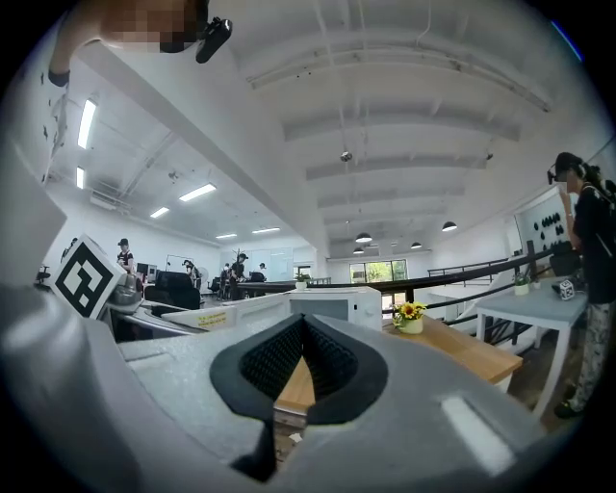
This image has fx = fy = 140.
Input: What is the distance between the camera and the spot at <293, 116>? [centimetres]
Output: Roughly 208.6 cm from the viewpoint.
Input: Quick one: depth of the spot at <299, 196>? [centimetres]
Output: About 335.2 cm.
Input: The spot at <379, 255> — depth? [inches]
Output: 231.5 in, roughly.
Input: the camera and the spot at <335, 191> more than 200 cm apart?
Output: Yes
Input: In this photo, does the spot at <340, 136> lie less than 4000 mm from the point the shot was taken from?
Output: Yes
